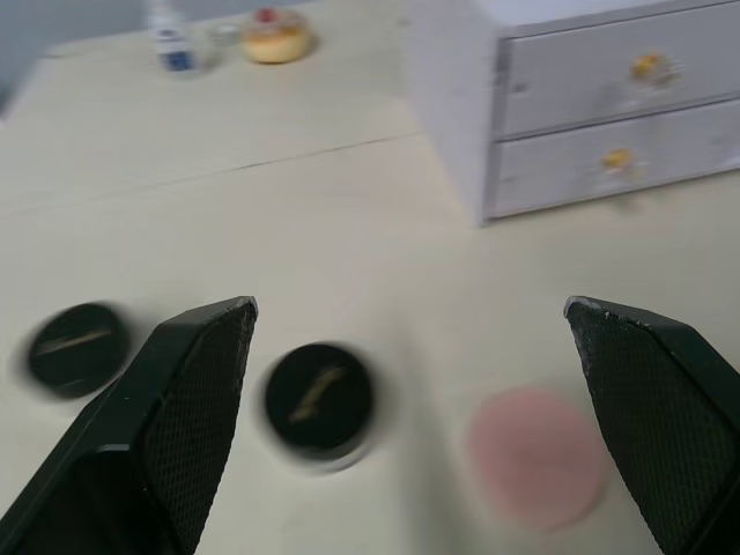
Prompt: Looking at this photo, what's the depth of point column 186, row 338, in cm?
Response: about 7.1cm

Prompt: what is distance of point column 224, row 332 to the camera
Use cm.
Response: about 8.2cm

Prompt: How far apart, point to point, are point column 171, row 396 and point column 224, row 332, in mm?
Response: about 21mm

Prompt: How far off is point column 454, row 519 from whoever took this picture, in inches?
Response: about 7.0in

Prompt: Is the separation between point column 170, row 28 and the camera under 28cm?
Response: no

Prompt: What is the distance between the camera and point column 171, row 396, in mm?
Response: about 62mm

